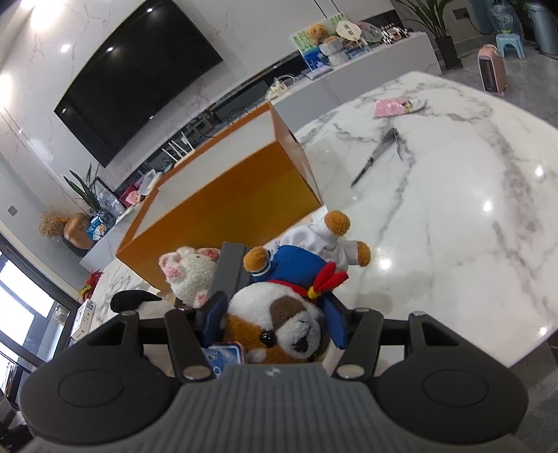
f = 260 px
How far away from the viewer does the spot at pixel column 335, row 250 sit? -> 0.141 metres
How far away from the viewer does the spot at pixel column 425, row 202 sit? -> 0.240 metres
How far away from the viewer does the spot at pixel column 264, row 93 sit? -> 1.586 metres
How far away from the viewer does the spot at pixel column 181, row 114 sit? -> 1.572 metres
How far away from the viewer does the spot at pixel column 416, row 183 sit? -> 0.264 metres
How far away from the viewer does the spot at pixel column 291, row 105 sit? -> 1.366 metres
